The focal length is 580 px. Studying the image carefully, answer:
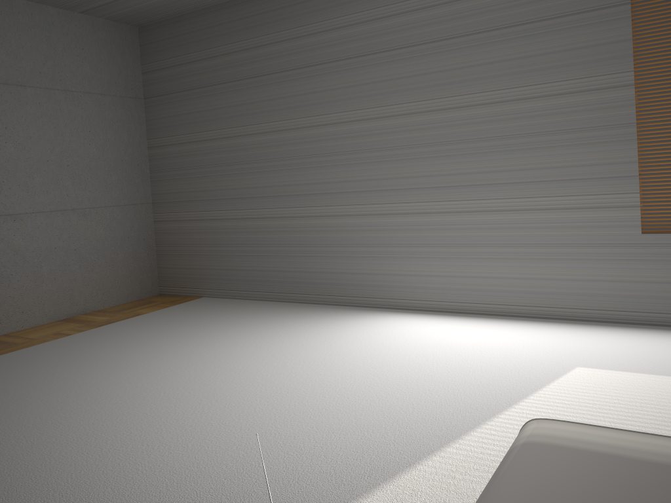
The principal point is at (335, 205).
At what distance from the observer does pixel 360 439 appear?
266cm

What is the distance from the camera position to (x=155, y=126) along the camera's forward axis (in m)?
6.70

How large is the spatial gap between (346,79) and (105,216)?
3044mm

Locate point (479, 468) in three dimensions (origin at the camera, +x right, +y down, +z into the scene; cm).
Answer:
(58, 106, 233)

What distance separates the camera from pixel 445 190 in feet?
16.1

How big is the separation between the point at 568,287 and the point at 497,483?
351 centimetres

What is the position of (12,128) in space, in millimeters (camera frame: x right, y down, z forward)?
(-3039, -725, 5444)

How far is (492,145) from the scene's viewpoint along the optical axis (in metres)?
4.68

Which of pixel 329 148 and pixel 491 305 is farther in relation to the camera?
pixel 329 148

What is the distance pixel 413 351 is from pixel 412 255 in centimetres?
130

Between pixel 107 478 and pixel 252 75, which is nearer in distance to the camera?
pixel 107 478

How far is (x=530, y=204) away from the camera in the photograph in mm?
4558

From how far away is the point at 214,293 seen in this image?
6.40 metres

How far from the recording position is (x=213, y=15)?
6123mm

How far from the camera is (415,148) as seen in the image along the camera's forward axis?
503cm

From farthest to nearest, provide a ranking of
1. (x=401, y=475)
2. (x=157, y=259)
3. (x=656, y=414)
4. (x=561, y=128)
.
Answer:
(x=157, y=259)
(x=561, y=128)
(x=656, y=414)
(x=401, y=475)

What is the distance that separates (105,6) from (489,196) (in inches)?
169

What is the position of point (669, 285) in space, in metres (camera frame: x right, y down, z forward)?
(2.36, 0.57, 4.10)

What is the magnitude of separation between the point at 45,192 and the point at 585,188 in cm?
492

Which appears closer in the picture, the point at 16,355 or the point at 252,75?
the point at 16,355

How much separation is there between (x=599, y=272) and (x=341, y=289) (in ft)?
7.49

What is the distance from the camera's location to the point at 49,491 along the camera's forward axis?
2375 mm

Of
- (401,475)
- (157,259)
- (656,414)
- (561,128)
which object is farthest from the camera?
(157,259)
